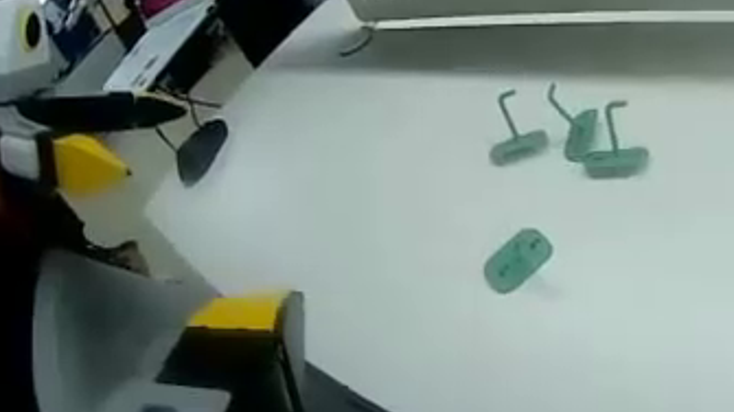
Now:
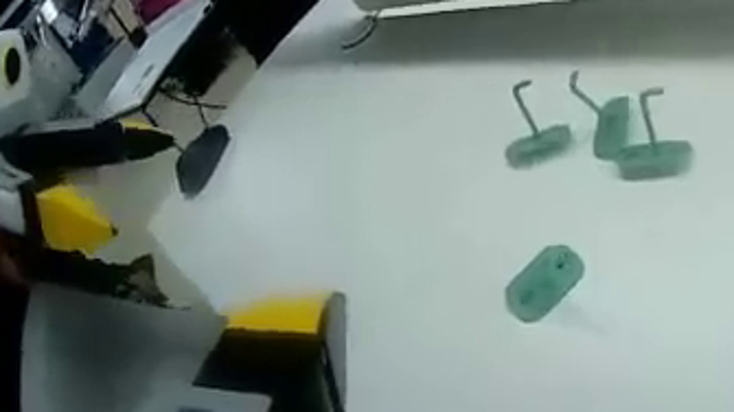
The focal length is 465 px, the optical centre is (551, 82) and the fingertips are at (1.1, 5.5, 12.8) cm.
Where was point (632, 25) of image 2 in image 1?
[605, 47]
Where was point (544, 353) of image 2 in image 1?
[516, 322]
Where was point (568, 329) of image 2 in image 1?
[538, 301]
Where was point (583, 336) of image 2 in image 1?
[552, 308]
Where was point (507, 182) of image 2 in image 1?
[484, 177]
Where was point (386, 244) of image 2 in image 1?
[375, 228]
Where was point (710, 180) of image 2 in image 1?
[669, 181]
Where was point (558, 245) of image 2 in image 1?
[531, 229]
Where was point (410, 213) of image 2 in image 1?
[399, 202]
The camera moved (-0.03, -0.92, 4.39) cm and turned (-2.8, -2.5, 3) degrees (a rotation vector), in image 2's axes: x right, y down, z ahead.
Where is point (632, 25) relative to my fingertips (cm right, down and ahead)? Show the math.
Match in image 1: (605, 47)
Lens distortion: small
Corrected for the turn = (605, 47) rotated by (2.8, 2.5, -3) degrees = (623, 20)
Parallax in x = 623 - 632 = -9 px, too small to triangulate
Depth ~ 36.6 cm
Right of the camera = (x - centre x) * depth / focal length = (632 - 551) * 36.6 / 465 = 6.4 cm
Down from the camera = (y - centre y) * depth / focal length = (25 - 82) * 36.6 / 465 = -4.5 cm
Offset = (right, down, depth) - fingertips = (6.4, -4.5, 36.6) - (1.1, 5.5, 12.8) = (5.3, -10.0, 23.8) cm
Would the fingertips close on that exact spot? no
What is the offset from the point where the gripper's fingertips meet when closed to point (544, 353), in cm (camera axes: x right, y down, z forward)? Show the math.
Match in image 1: (516, 322)
Lens distortion: too large to triangulate
Depth ~ 20.0 cm
Right of the camera ~ -0.4 cm
Down from the camera ~ 13.3 cm
Offset = (right, down, depth) - fingertips = (-0.4, 13.3, 20.0) - (1.1, 5.5, 12.8) = (-1.5, 7.8, 7.2) cm
Would the fingertips close on that exact spot? no
